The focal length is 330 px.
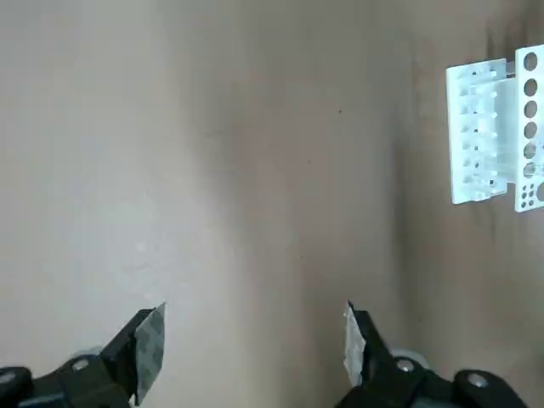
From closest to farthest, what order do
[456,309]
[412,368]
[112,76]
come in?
[412,368], [112,76], [456,309]

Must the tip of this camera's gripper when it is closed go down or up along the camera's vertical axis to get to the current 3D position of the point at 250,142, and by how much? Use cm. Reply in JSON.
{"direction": "up", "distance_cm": 14.5}

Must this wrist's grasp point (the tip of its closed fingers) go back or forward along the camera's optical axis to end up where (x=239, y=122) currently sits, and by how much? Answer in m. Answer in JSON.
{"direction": "forward", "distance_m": 0.306}

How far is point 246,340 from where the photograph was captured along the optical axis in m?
0.531

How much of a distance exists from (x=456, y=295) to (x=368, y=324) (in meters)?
0.571

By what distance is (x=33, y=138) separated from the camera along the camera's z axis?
1.361 feet

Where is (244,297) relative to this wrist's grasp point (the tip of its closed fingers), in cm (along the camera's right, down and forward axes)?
(-3.7, 8.7, 35.9)

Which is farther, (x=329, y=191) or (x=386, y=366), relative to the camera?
(x=329, y=191)

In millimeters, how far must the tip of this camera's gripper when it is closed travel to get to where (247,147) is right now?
345

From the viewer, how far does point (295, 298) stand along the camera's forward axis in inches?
21.00

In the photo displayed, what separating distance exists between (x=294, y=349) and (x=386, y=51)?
1.615ft

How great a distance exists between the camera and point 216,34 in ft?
1.423

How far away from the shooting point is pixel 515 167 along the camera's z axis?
1.475ft

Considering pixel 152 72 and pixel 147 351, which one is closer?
pixel 147 351

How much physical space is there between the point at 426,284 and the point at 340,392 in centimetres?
24.7

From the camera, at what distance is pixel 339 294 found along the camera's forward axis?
54.8cm

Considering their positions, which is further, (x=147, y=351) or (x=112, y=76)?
(x=112, y=76)

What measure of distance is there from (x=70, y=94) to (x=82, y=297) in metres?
0.275

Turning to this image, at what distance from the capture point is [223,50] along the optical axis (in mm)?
439

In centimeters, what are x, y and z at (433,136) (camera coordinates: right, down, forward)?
(25.6, -11.6, 52.7)

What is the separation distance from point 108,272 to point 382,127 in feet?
1.501

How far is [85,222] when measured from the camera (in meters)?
0.447

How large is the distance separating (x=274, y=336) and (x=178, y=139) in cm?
34.2

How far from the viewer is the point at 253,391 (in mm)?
552

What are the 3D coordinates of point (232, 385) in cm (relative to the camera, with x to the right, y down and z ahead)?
(-6.8, 29.2, 54.2)

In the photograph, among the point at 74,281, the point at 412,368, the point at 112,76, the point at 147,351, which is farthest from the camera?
the point at 74,281

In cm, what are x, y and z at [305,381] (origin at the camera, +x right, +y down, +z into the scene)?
(5.6, 29.9, 56.9)
